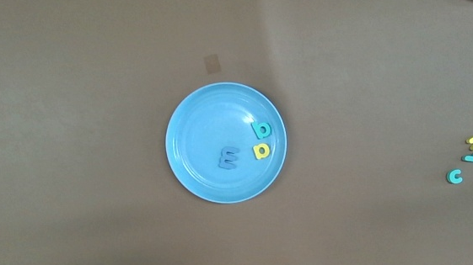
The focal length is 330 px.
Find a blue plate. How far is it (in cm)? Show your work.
Position in the image: (227, 140)
Endpoints: (183, 100), (268, 185)
Apparent span = √((268 - 183)² + (185 - 100)²) = 120 px
True span ≈ 19.7 cm
Distance from the camera = focal length × true span / apparent span = 330 × 19.7 / 120 = 54.2 cm
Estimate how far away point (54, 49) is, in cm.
53.3
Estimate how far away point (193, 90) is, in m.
0.546
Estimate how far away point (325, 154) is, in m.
0.564
